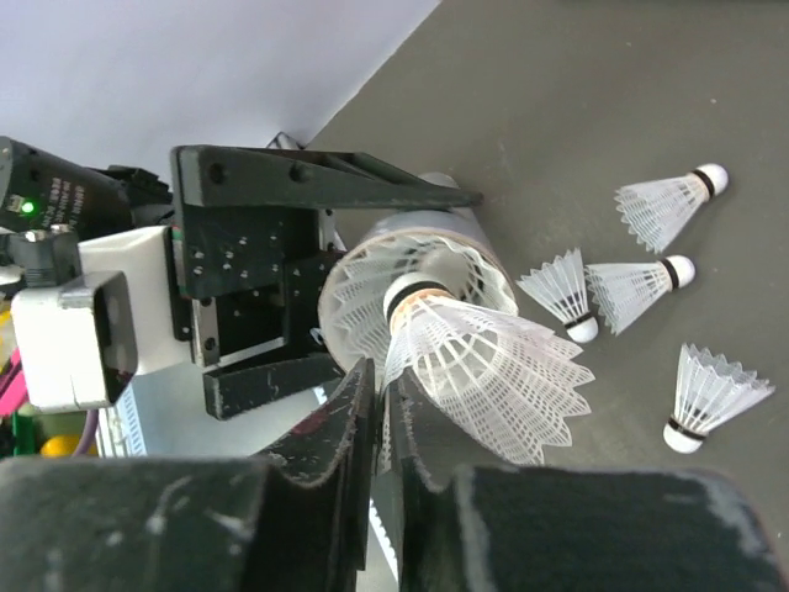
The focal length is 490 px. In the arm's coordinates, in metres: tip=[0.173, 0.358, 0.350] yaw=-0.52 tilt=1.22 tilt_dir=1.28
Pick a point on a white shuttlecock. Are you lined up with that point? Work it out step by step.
White shuttlecock: pixel (716, 389)
Spot straight below the gripper: (587, 414)
Offset right in the picture ≈ 0.098 m
Offset up in the picture ≈ 0.012 m
Picture right, in the arm's axes = (cos(yaw), sin(yaw)) = (cos(-0.52), sin(-0.52)) = (0.868, -0.497)
Picture up, in the arm's axes = (-sin(yaw), cos(yaw)) = (0.497, 0.868)
Move = offset right · picture right + offset up · picture up = 0.098 · (0.868, -0.497) + 0.012 · (0.497, 0.868) = (0.091, -0.038) m
New position = tip + move = (0.173, 0.358) + (0.091, -0.038) = (0.264, 0.320) m
Length of the move = √(0.091² + (-0.038)²) = 0.099 m
Lined up (within 0.02 m)? 0.099 ≥ 0.02, so no
